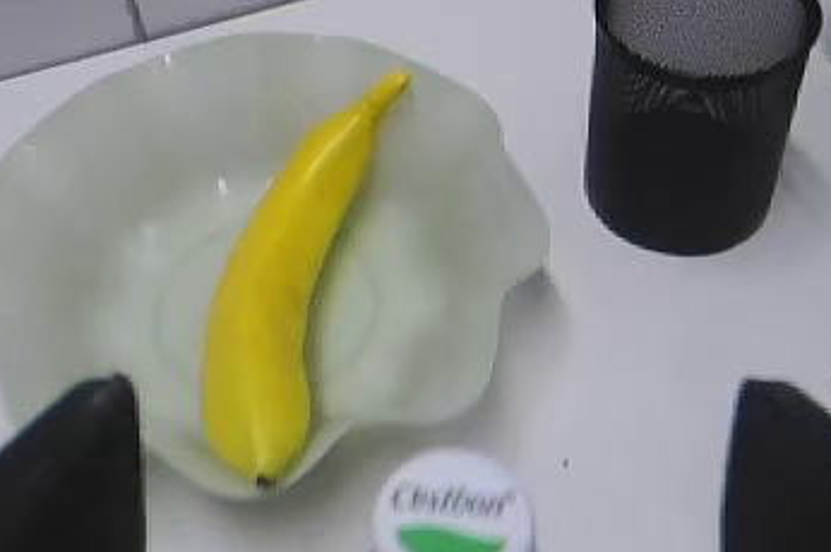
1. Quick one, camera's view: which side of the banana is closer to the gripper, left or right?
right
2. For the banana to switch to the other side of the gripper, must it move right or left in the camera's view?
right
